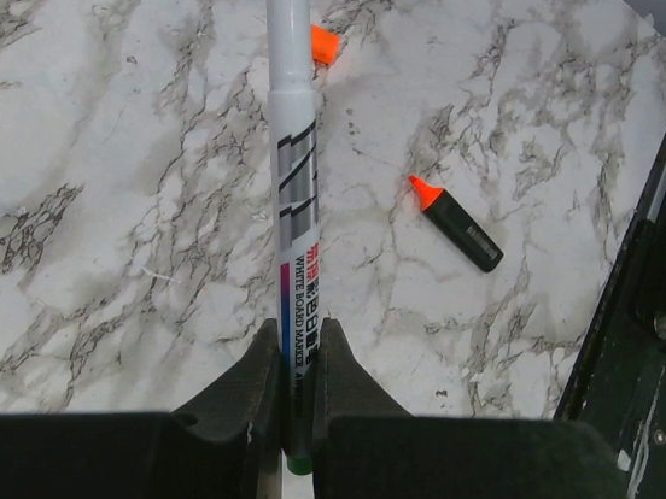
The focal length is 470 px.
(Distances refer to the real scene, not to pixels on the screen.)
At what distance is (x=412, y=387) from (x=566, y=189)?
24.6 cm

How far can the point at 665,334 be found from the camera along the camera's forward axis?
0.417 meters

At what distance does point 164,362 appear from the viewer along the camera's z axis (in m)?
0.288

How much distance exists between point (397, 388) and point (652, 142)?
397mm

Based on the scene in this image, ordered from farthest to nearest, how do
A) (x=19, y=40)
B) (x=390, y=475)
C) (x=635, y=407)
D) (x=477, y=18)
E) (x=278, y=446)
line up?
(x=477, y=18) → (x=635, y=407) → (x=19, y=40) → (x=278, y=446) → (x=390, y=475)

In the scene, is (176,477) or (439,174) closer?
(176,477)

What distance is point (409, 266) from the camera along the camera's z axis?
0.363m

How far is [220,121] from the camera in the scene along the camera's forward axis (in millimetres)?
348

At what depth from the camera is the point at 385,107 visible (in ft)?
1.315

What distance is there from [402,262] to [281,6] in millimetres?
286

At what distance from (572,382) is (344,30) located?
35.0 centimetres

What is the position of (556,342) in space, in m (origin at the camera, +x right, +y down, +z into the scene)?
(0.184, 0.077, 0.387)

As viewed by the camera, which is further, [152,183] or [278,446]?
[152,183]

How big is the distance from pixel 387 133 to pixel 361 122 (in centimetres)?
2.4

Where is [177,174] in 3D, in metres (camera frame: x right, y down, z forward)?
(-0.107, -0.052, 0.326)

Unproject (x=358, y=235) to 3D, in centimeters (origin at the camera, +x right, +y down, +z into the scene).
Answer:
(1.9, -1.0, 35.7)

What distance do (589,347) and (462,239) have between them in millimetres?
149

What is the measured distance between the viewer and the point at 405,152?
0.394m

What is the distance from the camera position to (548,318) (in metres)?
0.391

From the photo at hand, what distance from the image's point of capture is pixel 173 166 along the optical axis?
1.073 feet

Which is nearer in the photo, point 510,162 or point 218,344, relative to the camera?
point 218,344

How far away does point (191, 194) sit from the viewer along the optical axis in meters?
0.325

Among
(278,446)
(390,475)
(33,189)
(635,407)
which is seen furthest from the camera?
(635,407)
